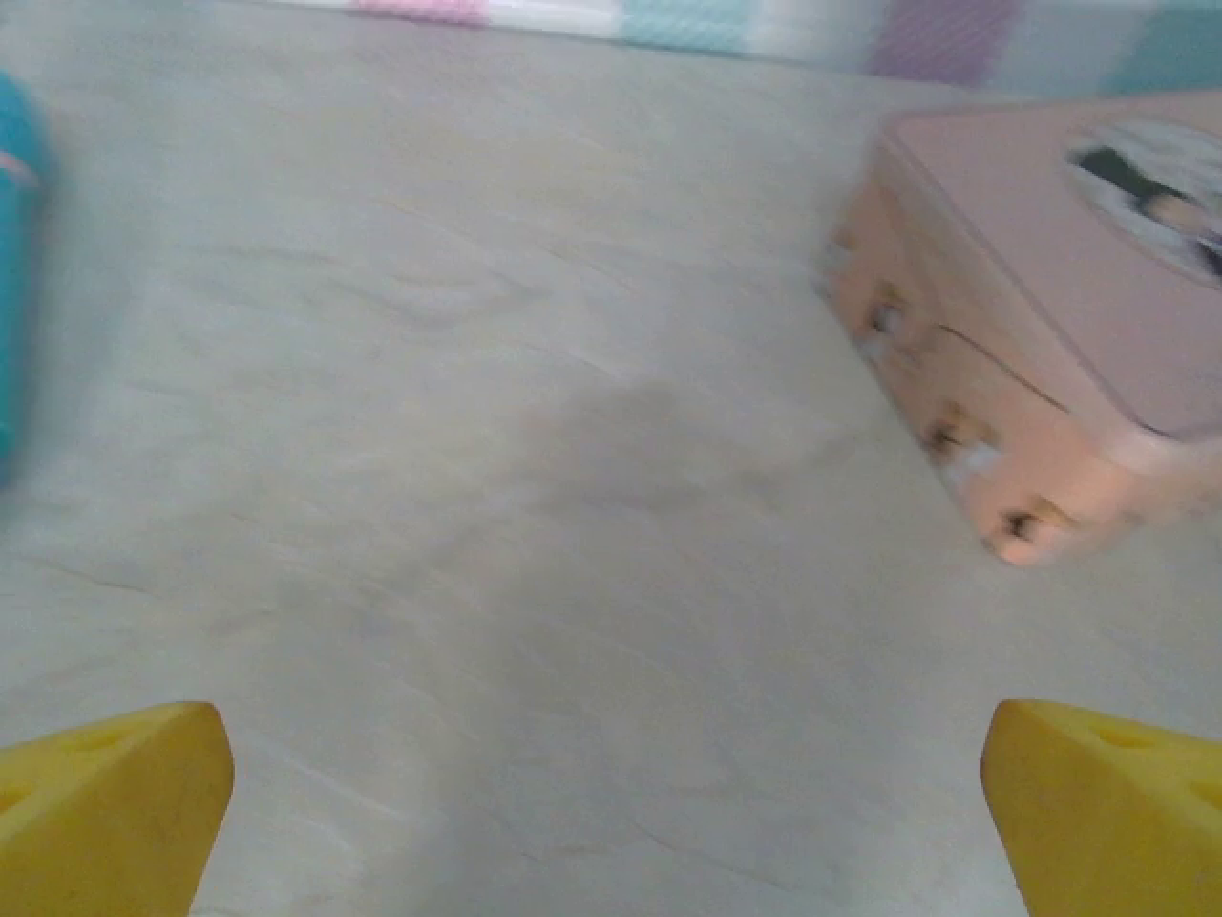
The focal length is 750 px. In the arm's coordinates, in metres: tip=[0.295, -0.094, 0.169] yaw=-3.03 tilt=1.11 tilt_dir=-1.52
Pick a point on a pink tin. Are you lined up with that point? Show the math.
Pink tin: pixel (1024, 253)
Where the gripper would land if it went straight down: (533, 902)
Error right in the image ≈ 0.162 m
Error up in the image ≈ 0.194 m
Image right, in the arm's axes = (cos(yaw), sin(yaw)) = (cos(-3.03), sin(-3.03)) = (-0.994, -0.111)
Image up, in the arm's axes = (-sin(yaw), cos(yaw)) = (0.111, -0.994)
Move = error right × image right + error up × image up = 0.162 × (-0.994, -0.111) + 0.194 × (0.111, -0.994) = (-0.139, -0.211) m
Goal = tip + move = (0.295, -0.094) + (-0.139, -0.211) = (0.156, -0.305) m
Distance to move = √((-0.139)² + (-0.211)²) = 0.253 m
Lined up (within 0.02 m)? 0.253 ≥ 0.02, so no
